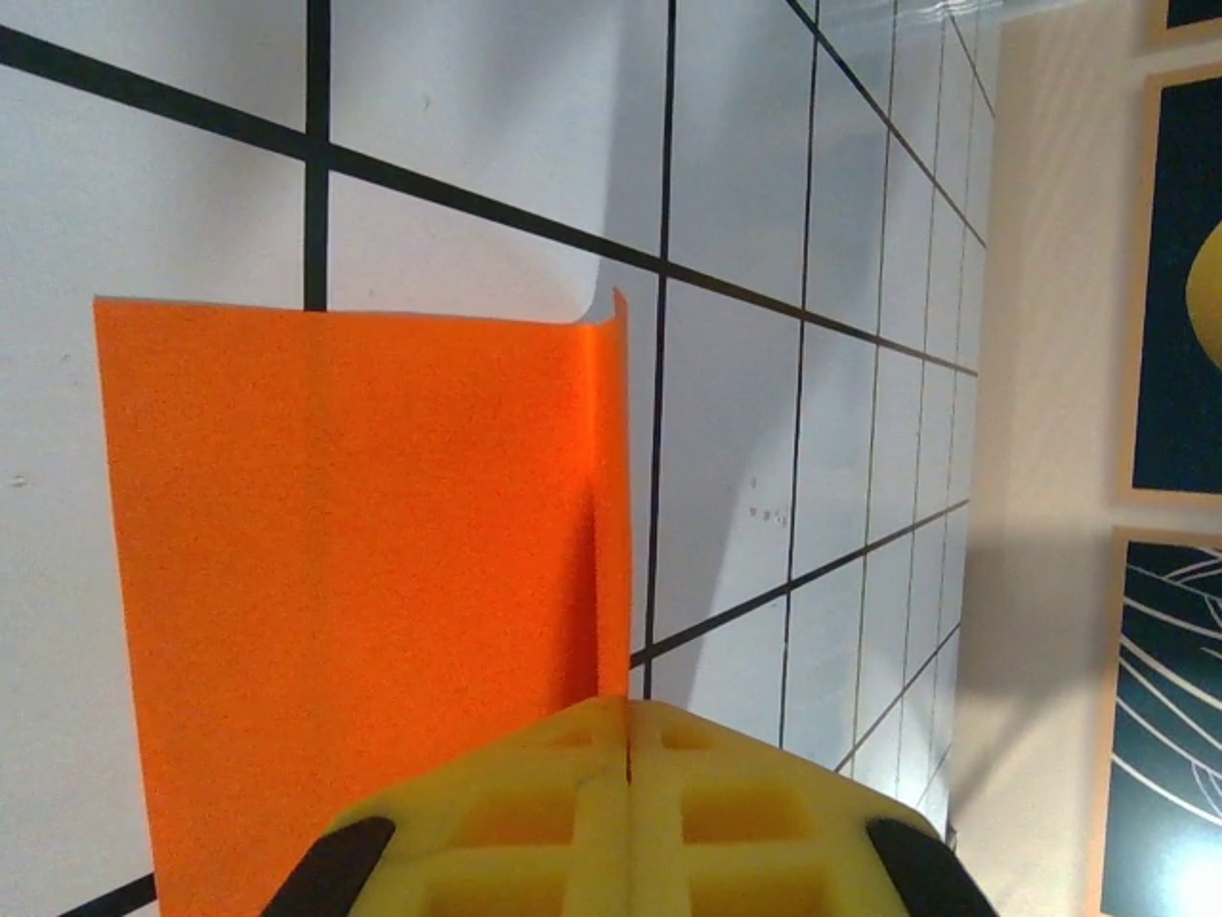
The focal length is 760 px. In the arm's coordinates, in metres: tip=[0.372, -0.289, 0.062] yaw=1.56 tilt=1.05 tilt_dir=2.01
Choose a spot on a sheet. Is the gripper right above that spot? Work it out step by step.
Sheet: at (344, 574)
Where the gripper would land: (366, 665)
Offset right in the image ≈ -0.003 m
Offset up in the image ≈ 0.015 m
Image right, in the arm's axes = (cos(yaw), sin(yaw)) = (cos(1.56), sin(1.56)) = (0.011, 1.000)
Image up, in the arm's axes = (-sin(yaw), cos(yaw)) = (-1.000, 0.011)
Move = offset right · image right + offset up · image up = -0.003 · (0.011, 1.000) + 0.015 · (-1.000, 0.011) = (-0.015, -0.003) m
New position = tip + move = (0.372, -0.289) + (-0.015, -0.003) = (0.357, -0.292) m
Distance to move = √((-0.015)² + (-0.003)²) = 0.015 m
Lined up (within 0.02 m)? 0.015 < 0.02, so yes
